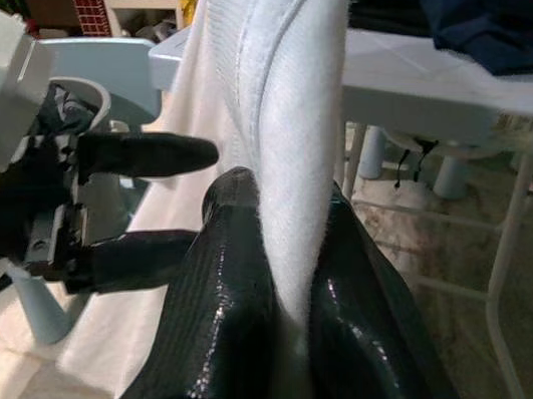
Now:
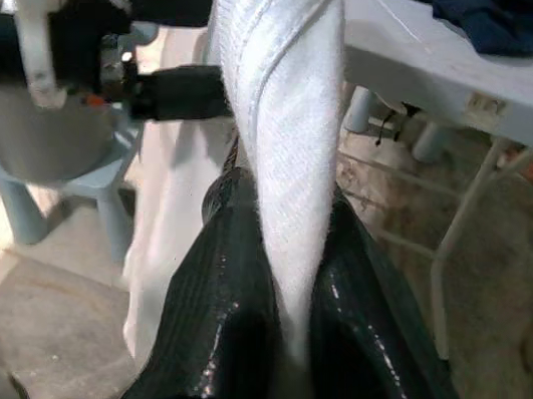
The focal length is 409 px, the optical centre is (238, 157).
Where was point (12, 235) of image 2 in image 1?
[32, 336]
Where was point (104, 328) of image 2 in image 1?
out of view
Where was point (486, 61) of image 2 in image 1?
[504, 82]
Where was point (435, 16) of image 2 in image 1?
[437, 47]
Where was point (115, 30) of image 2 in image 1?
moved
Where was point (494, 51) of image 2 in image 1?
[508, 71]
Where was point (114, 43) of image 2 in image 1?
moved
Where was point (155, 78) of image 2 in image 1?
moved
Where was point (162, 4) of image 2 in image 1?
moved
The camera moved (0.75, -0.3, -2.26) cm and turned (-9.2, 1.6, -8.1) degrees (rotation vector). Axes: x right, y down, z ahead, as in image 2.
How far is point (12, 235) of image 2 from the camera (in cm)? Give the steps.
Match in image 1: (32, 336)
Lens distortion: small
With the camera's turn undone = (32, 336) rotated by (9.2, -1.6, 8.1) degrees = (10, 235)
Disparity in x = 10 - 12 = -2 px, too small to triangulate
Depth ≈ 108.8 cm
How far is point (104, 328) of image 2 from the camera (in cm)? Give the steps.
Match in image 1: out of view, so can't triangulate
Depth ≈ 93.4 cm
